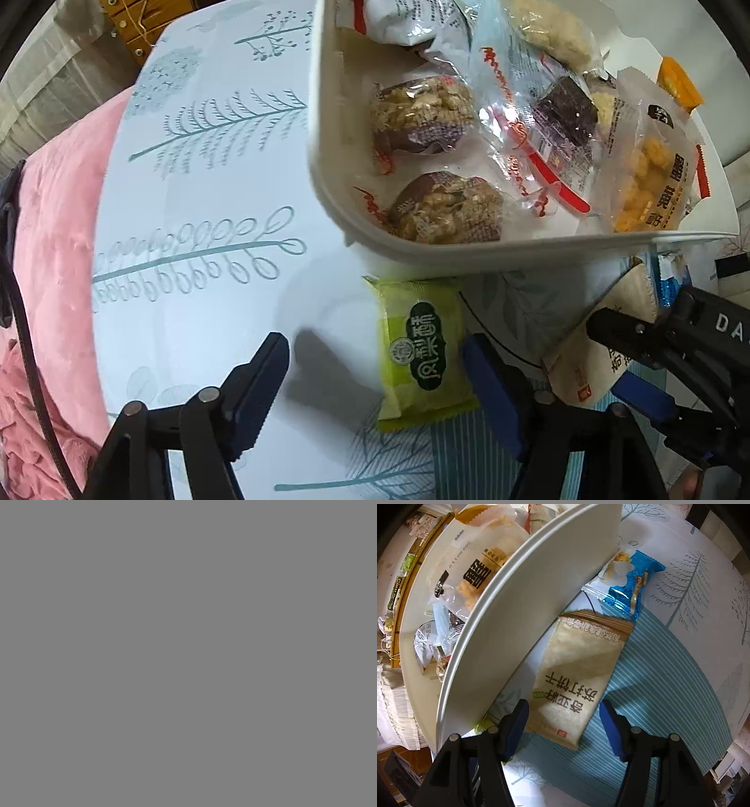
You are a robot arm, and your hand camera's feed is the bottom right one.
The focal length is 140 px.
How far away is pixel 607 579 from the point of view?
0.321ft

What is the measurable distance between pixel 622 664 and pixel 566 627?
0.056m

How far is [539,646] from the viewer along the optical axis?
134 millimetres

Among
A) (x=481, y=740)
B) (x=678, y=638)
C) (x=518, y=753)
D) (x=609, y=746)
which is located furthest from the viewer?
(x=518, y=753)

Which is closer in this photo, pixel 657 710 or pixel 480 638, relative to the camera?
pixel 480 638

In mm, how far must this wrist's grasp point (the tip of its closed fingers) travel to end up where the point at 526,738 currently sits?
69

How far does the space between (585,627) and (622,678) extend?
0.177ft

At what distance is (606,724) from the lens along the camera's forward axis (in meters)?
0.101

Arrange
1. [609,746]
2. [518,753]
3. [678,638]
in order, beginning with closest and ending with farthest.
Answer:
[678,638], [609,746], [518,753]

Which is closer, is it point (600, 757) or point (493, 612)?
point (493, 612)

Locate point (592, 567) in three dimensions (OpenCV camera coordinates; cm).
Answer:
(2.3, -7.9, 9.6)

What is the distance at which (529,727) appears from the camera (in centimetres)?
13.5

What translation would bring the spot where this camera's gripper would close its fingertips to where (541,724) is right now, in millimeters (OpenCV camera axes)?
(-23, 23, 1)

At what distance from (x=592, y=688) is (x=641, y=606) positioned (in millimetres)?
85

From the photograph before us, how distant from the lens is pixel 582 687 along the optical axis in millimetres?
118

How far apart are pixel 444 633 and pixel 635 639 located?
21.8cm

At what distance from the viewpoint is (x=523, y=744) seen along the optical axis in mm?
150

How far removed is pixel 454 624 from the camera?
0.429ft

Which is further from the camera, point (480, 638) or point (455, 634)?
point (455, 634)

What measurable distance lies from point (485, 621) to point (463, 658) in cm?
2.7

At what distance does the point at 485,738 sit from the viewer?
67 mm

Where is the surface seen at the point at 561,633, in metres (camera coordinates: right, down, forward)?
(-0.002, -0.026, 0.118)

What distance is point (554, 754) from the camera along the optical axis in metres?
0.139

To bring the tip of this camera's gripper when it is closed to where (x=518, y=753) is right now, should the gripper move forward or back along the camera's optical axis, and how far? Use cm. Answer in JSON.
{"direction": "forward", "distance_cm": 2.5}

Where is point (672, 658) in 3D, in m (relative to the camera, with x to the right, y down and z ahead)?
(0.097, -0.006, 0.102)

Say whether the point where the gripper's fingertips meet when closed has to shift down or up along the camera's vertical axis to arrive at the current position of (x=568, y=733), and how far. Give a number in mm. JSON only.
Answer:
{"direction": "down", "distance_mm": 29}

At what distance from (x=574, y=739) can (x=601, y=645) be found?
0.294 feet
